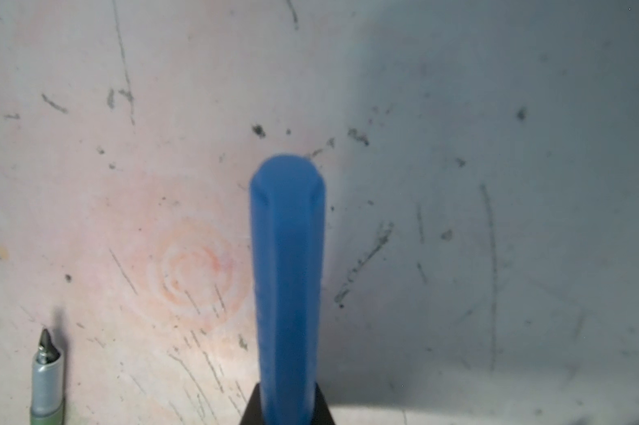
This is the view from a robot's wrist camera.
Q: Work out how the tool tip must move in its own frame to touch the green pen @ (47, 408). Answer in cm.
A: 11 cm to the left / 3 cm down / 1 cm forward
